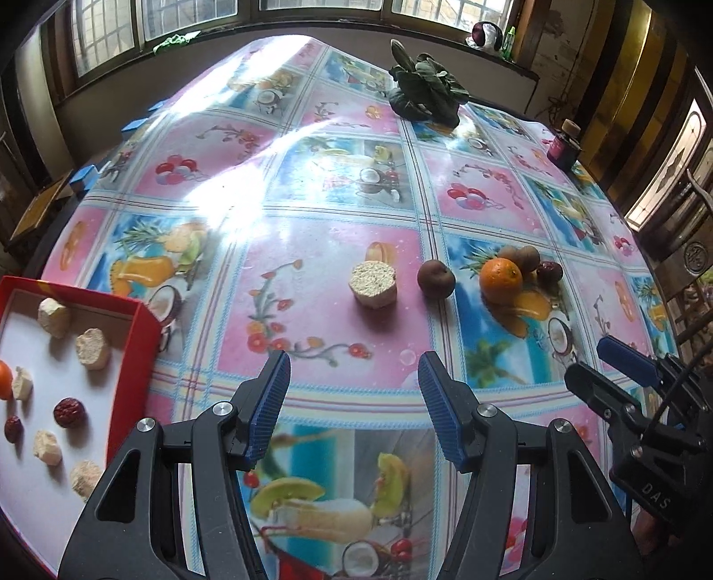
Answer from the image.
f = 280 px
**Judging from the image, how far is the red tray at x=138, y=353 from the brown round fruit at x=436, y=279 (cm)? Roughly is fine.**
Around 18 cm, point to point.

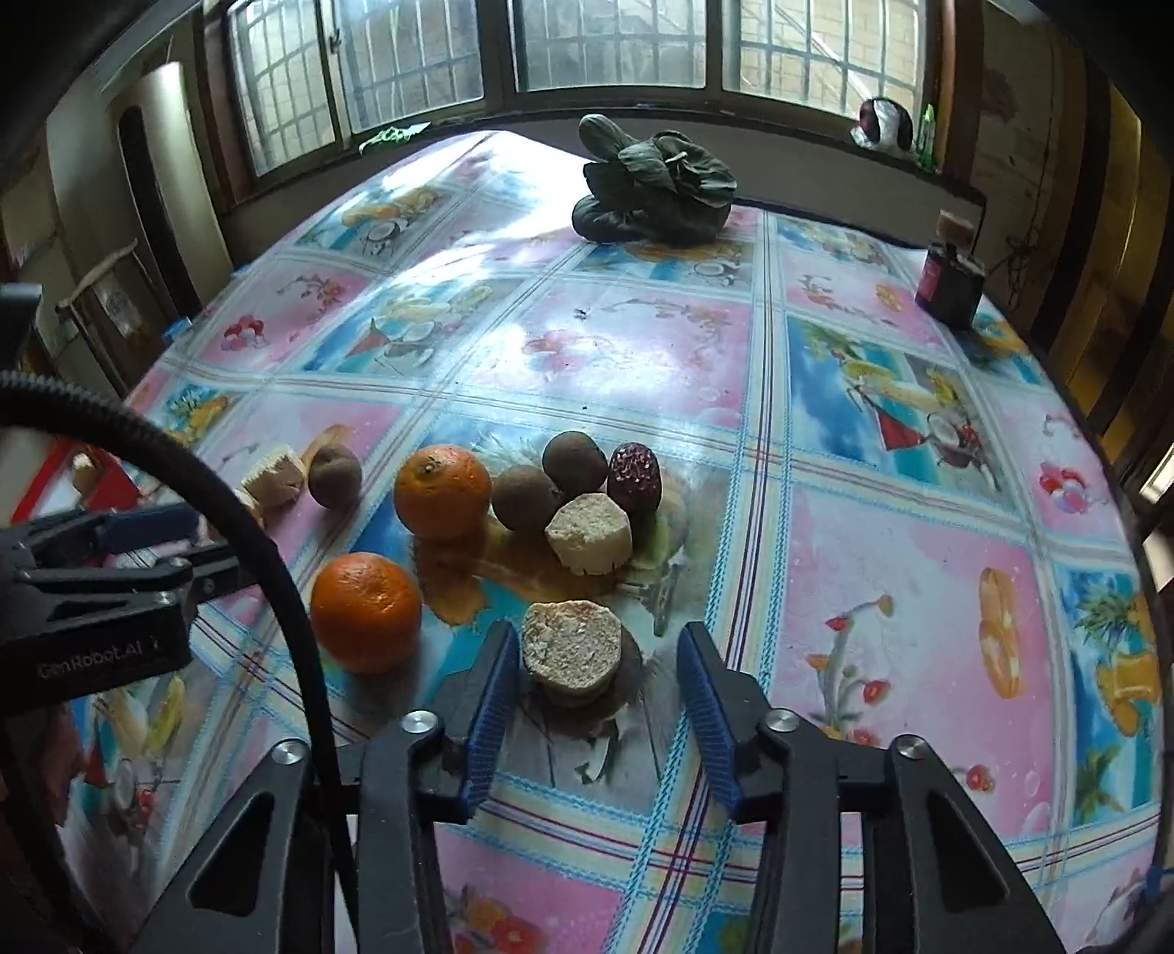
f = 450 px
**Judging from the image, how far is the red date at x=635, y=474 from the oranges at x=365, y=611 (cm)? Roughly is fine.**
Around 9 cm, point to point.

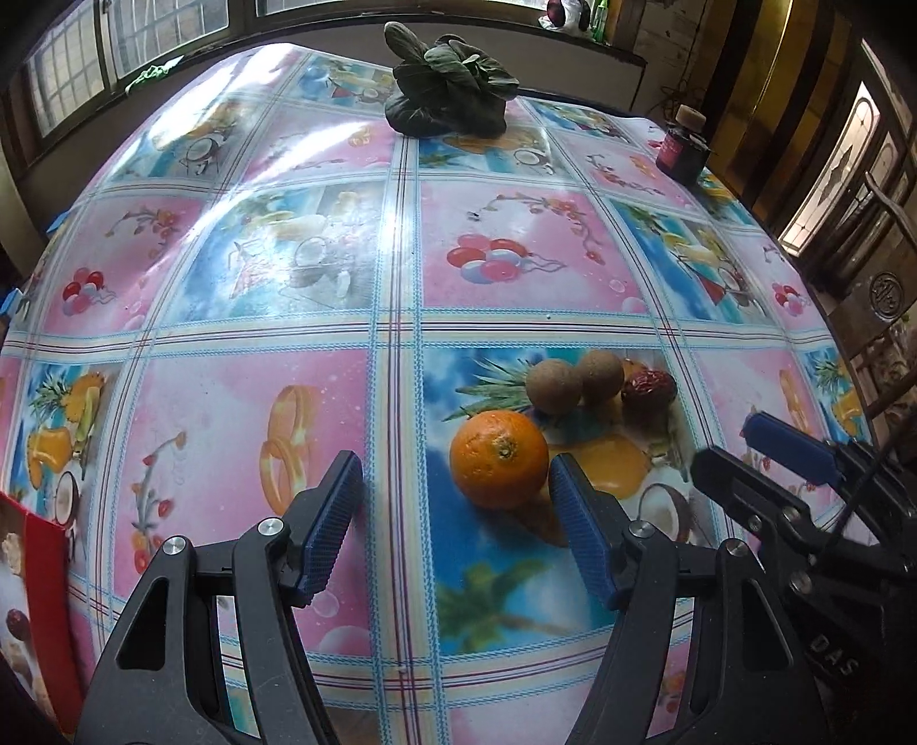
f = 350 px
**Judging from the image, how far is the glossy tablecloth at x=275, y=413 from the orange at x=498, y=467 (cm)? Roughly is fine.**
Around 9 cm, point to point.

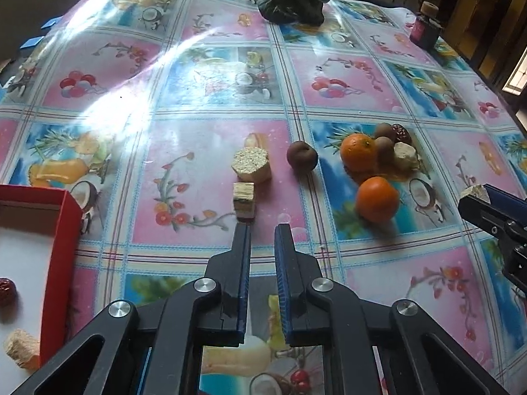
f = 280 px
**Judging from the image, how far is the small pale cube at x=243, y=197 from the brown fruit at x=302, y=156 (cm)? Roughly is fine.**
Around 6 cm, point to point.

